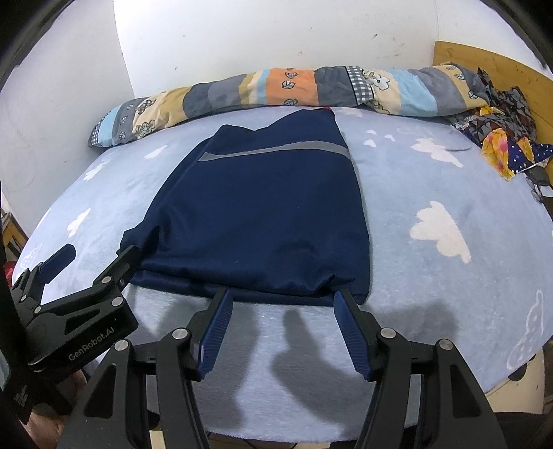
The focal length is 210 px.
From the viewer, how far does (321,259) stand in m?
0.17

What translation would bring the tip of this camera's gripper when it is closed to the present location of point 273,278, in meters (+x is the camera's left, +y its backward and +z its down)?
(0.007, -0.036, -0.004)

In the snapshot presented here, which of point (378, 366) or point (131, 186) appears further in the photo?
point (131, 186)

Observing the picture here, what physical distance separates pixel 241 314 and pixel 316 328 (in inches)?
2.65

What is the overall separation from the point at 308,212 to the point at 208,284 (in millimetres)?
116

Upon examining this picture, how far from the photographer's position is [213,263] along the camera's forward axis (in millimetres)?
183

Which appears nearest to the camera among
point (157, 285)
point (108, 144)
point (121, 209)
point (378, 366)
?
point (378, 366)

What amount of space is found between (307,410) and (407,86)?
0.82m

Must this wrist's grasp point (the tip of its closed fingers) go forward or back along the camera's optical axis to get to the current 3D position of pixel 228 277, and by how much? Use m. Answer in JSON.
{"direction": "forward", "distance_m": 0.045}

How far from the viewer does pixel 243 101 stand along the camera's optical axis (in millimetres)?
603

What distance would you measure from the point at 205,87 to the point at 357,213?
71.8 centimetres

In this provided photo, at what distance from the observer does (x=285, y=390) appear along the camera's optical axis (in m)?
0.13

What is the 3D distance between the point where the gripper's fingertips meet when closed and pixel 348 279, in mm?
66

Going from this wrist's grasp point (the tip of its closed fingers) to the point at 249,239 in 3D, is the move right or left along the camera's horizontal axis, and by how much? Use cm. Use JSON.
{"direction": "left", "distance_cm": 2.9}

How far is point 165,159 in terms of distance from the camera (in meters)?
0.44

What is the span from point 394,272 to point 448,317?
0.07 meters

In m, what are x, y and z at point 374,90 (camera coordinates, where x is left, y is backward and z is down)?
(-0.292, -0.498, -0.453)

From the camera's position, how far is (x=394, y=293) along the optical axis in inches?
6.75

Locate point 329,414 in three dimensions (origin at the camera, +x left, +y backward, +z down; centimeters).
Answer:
(-3.7, -11.4, 13.2)

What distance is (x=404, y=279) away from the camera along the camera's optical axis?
17.9 cm

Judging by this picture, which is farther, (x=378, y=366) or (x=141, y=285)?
(x=141, y=285)

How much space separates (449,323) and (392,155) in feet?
1.02

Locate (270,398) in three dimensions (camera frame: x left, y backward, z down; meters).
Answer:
(0.007, -0.129, 0.124)

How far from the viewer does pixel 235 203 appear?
0.22 m

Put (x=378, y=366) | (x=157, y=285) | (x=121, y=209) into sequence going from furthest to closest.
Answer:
(x=121, y=209)
(x=157, y=285)
(x=378, y=366)

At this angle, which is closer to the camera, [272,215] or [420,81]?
[272,215]

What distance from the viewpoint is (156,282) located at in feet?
0.64
